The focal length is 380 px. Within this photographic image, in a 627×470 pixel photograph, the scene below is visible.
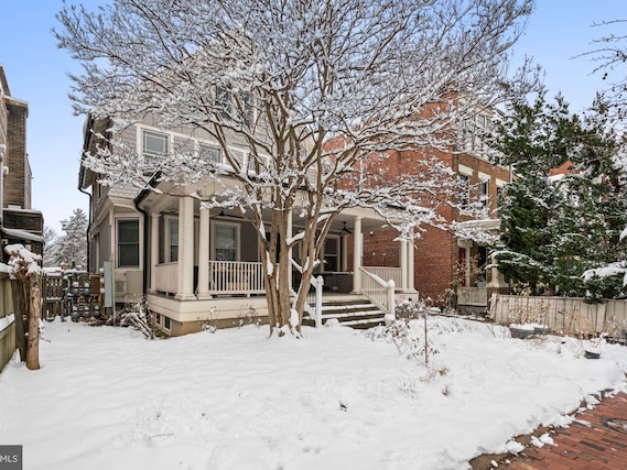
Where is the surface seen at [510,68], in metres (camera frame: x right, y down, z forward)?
(3.41, -2.88, 6.74)

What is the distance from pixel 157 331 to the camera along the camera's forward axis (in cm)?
950

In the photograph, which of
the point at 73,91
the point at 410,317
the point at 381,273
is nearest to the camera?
the point at 73,91

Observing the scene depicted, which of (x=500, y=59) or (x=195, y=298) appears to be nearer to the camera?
(x=500, y=59)

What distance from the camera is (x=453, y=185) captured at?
25.8ft

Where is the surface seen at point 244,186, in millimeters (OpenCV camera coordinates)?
(-1376, -954, 7459)

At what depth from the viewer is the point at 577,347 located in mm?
6938

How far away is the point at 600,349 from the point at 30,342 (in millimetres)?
8788

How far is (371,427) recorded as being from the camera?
3.51 metres

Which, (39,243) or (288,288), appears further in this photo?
(39,243)

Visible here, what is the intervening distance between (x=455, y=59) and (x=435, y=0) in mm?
975

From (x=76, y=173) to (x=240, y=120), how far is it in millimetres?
13200

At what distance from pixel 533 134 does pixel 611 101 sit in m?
6.06

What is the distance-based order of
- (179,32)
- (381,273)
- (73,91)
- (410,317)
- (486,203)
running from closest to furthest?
(179,32), (73,91), (410,317), (381,273), (486,203)

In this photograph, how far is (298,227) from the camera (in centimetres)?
1424

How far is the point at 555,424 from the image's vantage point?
3972mm

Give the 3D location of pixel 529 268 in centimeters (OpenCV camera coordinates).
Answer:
(625, 96, 1130)

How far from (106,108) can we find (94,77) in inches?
21.9

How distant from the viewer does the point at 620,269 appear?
352 inches

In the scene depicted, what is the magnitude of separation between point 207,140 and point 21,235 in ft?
22.4

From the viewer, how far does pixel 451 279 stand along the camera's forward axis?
1552 centimetres

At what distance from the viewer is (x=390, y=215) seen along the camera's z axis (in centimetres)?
1090
